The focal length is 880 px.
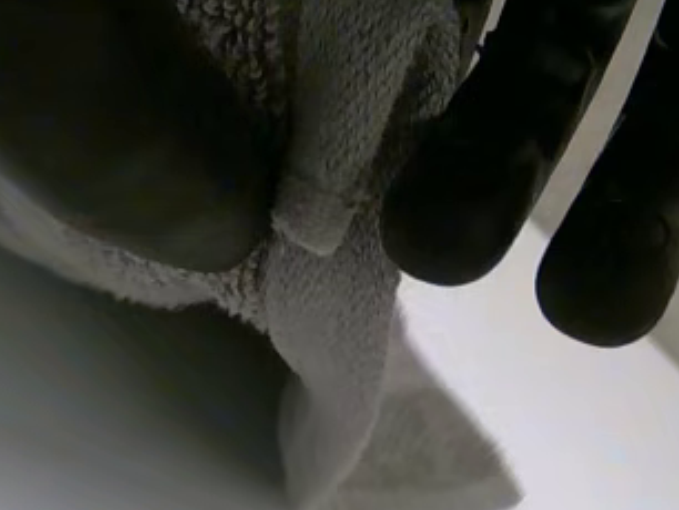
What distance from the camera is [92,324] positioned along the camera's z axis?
326 mm

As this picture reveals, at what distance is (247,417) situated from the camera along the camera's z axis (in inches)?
13.26

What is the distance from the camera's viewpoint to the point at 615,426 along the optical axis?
518mm

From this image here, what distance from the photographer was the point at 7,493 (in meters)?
0.254

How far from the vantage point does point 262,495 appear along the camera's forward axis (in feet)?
1.019

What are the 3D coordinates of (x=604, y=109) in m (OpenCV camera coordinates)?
(0.198, -0.107, 0.668)

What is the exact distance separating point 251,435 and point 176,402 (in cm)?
3.3

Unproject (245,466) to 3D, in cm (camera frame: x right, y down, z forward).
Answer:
(-3.5, 7.8, 31.7)

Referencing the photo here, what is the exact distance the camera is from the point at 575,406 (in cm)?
51.0

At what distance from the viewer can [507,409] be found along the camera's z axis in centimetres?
46.2

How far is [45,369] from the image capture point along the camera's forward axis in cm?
29.8

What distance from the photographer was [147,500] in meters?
0.281

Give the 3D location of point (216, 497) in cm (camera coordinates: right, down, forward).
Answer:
(-4.3, 8.5, 29.9)
